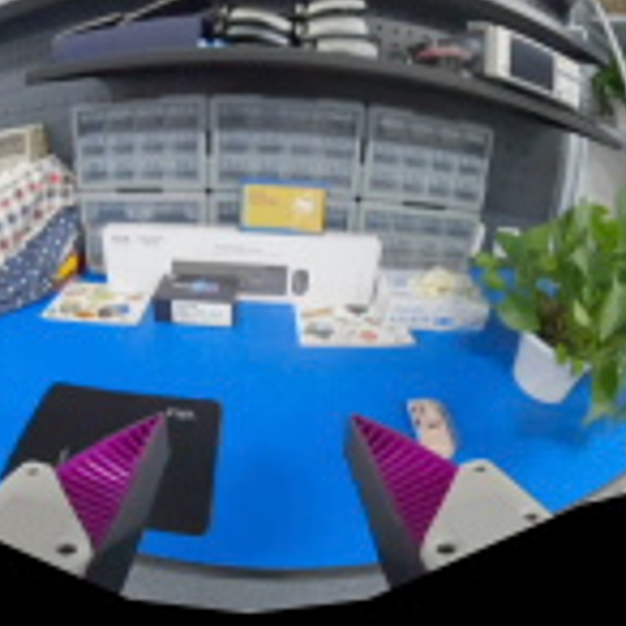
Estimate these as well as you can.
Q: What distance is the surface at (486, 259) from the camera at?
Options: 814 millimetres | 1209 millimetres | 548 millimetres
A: 548 millimetres
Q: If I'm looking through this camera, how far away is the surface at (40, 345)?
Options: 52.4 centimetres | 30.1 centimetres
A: 52.4 centimetres
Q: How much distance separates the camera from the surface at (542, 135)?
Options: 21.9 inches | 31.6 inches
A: 31.6 inches
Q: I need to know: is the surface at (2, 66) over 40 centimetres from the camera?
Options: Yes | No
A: Yes
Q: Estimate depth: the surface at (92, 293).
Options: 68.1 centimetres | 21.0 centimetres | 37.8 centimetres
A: 68.1 centimetres
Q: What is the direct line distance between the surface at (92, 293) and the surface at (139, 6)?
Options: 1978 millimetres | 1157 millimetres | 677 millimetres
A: 677 millimetres
